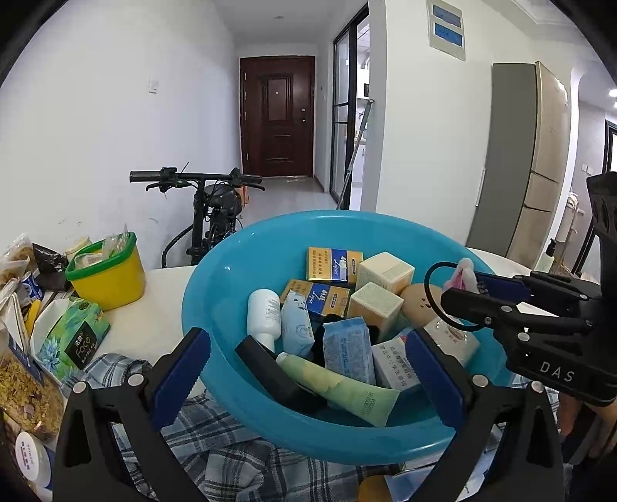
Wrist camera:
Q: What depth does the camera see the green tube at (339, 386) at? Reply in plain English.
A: The depth of the green tube at (339, 386) is 17 cm.
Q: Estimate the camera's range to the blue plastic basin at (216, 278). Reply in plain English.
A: The camera is separated from the blue plastic basin at (216, 278) by 23 cm.
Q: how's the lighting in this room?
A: bright and fairly even
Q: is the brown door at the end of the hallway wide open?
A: no, the brown door is closed.
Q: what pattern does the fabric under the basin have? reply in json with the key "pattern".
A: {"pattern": "plaid"}
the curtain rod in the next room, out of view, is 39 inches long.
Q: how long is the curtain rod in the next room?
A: the curtain rod is 39 inches long.
